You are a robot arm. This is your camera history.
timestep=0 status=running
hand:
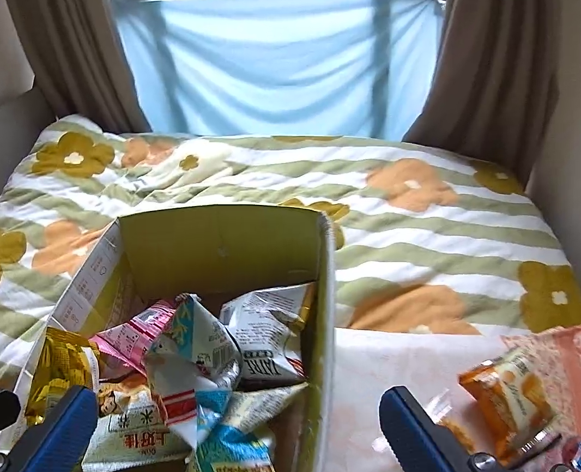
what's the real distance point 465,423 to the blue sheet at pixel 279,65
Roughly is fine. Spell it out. one hundred thirty-seven centimetres
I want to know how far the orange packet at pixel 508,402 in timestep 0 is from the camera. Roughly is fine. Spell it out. twenty-six centimetres
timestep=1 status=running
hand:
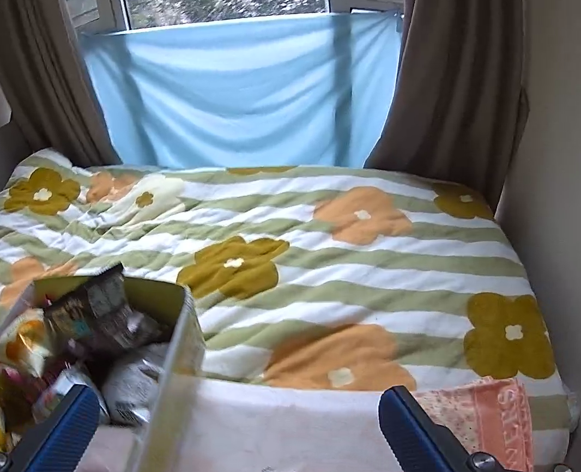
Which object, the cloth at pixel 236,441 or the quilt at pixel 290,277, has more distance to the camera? the quilt
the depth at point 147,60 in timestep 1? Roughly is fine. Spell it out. one hundred twenty-two centimetres
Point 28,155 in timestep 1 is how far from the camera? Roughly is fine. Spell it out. one hundred seventeen centimetres
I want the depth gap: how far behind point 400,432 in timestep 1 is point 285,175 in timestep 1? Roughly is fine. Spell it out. one hundred five centimetres
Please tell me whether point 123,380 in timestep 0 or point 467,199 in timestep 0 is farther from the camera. point 467,199 in timestep 0
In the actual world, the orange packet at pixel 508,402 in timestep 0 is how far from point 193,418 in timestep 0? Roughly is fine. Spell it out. thirty centimetres
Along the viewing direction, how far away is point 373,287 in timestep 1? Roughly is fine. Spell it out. seventy-six centimetres
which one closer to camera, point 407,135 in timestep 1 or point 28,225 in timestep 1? point 28,225 in timestep 1
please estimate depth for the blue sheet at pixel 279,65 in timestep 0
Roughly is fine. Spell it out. one hundred twenty-nine centimetres
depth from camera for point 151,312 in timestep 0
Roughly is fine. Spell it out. thirty-two centimetres
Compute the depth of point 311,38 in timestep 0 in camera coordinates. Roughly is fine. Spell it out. one hundred twenty-one centimetres
